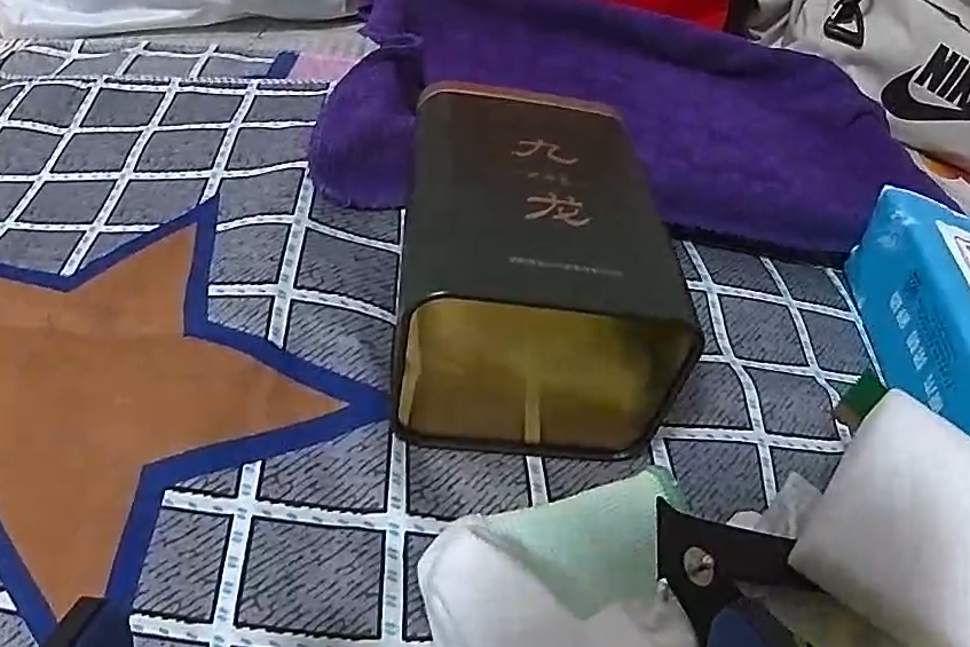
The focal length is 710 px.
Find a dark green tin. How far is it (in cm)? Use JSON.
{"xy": [537, 253], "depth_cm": 17.9}
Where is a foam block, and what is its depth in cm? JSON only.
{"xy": [949, 539], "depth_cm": 13.2}
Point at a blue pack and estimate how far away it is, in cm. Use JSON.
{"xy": [938, 322], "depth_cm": 22.4}
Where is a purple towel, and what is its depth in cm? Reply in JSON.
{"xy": [720, 104], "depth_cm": 39.7}
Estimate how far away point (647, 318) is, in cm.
17.1
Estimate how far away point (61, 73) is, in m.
0.33
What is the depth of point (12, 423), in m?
0.19
